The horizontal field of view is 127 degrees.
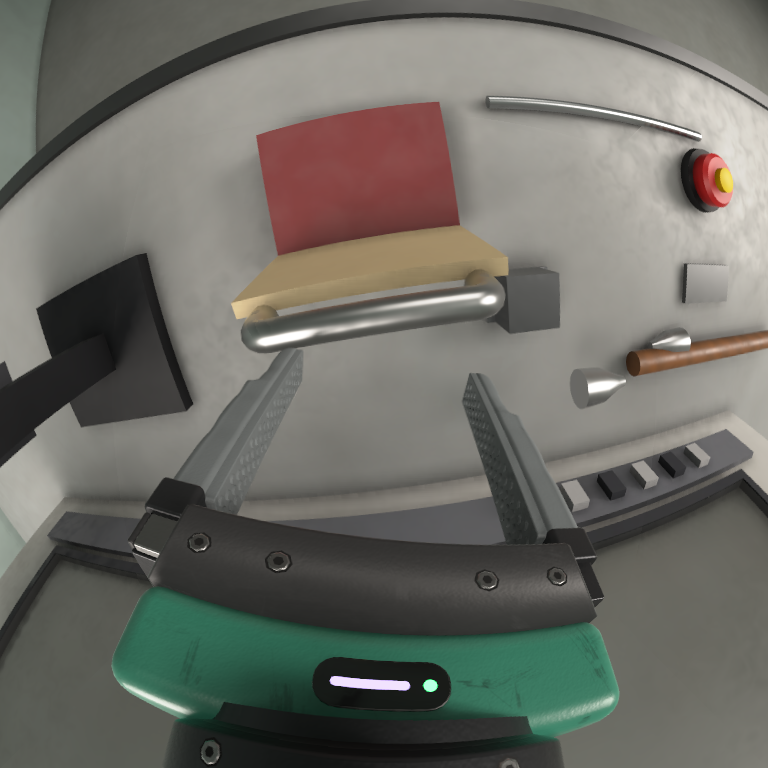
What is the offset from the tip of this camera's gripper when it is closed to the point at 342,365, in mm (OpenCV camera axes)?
(-51, -19, 252)

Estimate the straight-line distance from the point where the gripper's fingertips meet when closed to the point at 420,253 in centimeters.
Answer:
10.8

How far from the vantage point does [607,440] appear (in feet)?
1.557

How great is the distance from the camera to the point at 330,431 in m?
0.460

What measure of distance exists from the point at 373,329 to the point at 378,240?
0.145 meters

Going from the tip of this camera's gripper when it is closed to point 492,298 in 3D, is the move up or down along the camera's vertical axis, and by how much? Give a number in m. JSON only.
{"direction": "up", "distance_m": 0.042}

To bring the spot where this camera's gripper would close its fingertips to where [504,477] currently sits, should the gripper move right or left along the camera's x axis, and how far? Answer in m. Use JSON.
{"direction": "right", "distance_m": 0.038}

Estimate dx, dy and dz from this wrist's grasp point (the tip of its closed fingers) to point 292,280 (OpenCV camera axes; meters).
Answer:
(-0.063, -0.066, 0.054)

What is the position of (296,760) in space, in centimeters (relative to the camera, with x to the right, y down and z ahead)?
(-0.8, 3.6, 1.8)

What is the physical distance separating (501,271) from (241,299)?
169 millimetres

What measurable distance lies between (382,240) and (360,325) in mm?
143

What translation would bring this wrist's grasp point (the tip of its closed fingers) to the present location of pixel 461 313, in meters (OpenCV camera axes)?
(0.040, -0.033, 0.008)

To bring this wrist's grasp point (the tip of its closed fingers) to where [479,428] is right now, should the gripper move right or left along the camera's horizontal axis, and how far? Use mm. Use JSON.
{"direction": "right", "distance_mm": 39}

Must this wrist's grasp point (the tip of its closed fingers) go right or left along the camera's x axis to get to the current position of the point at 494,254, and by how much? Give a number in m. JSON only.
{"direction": "right", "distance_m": 0.071}

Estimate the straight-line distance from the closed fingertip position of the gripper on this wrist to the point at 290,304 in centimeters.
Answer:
8.7

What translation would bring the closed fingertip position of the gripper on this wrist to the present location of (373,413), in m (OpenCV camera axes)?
(-0.014, 0.042, 0.280)

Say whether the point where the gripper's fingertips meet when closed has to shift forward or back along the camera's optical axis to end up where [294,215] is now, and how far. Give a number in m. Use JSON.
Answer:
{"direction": "forward", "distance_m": 0.131}

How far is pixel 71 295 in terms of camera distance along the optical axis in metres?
0.345

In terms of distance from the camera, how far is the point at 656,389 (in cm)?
43.7

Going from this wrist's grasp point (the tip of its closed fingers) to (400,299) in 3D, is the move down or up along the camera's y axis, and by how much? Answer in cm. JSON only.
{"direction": "up", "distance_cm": 4.0}
